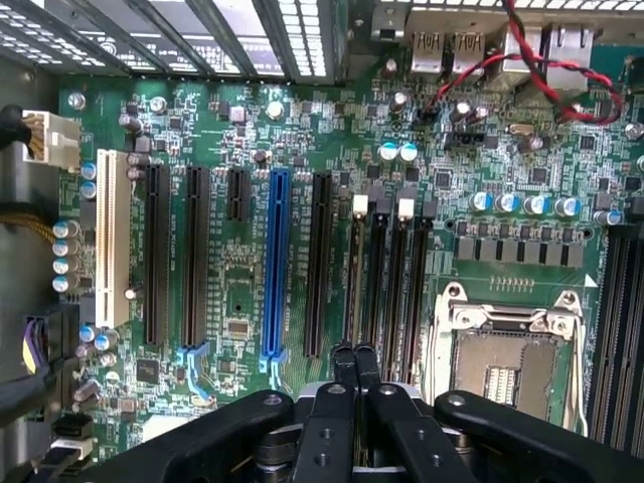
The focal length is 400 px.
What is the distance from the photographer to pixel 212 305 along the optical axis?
0.203 m

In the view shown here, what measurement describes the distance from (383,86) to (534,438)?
0.158 metres

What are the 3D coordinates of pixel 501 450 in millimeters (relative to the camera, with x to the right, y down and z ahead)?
(42, 47, 91)

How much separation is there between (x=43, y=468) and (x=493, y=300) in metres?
0.236

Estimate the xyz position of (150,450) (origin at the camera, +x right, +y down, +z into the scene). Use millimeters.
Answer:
(-34, 41, 79)

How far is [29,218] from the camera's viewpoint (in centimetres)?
18.6

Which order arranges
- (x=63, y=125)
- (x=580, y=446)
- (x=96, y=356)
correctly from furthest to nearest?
(x=96, y=356), (x=63, y=125), (x=580, y=446)

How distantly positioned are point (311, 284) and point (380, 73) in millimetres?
106

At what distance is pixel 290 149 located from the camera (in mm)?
194

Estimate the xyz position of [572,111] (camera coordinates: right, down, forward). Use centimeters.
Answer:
(11.2, -6.0, 17.5)

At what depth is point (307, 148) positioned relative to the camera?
0.634 feet

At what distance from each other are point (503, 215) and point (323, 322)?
10.2 cm

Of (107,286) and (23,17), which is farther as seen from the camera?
(107,286)

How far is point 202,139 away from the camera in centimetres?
19.5

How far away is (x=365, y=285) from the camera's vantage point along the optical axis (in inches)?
7.71

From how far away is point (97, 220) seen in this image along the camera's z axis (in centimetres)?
18.6

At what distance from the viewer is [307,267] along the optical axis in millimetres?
196

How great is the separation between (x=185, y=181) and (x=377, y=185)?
9.5cm

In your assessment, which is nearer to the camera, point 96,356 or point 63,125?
point 63,125

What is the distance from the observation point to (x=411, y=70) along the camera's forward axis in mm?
173

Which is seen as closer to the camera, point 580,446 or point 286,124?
point 580,446

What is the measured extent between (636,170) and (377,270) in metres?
0.132

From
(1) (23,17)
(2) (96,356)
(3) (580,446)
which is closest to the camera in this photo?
(3) (580,446)
